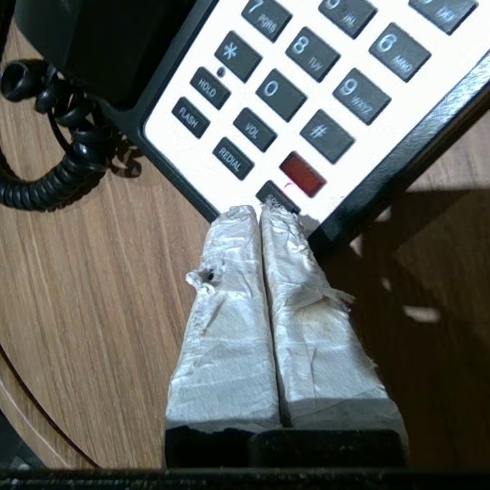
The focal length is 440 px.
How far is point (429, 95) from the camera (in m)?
0.122
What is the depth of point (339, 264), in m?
0.173
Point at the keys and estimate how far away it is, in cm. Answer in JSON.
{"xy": [288, 101], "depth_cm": 13.8}
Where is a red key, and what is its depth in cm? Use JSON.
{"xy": [304, 173], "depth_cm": 14.2}
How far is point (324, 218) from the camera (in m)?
0.143
